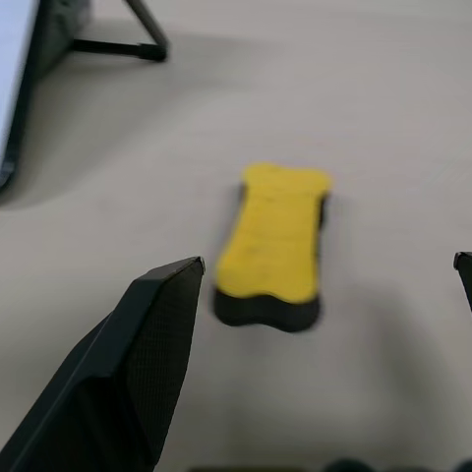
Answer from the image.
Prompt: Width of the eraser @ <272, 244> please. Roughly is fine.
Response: I'd say 3 cm.

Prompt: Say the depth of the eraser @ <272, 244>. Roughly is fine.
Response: Estimated at 13 cm.

